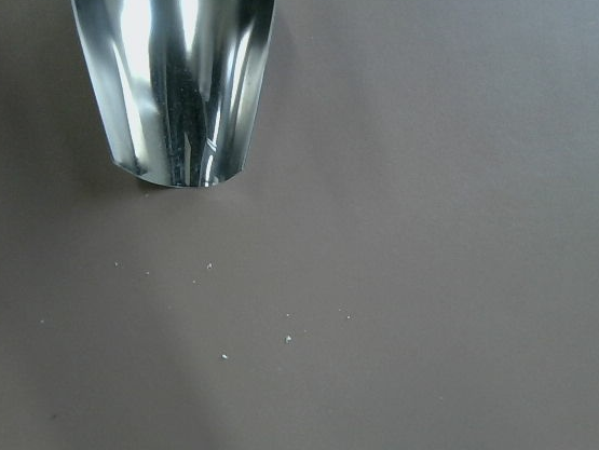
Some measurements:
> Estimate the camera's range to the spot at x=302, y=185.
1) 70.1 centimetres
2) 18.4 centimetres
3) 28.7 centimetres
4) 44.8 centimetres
3
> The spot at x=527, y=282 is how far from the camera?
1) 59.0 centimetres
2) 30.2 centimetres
2
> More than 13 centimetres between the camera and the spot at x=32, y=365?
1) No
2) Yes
2
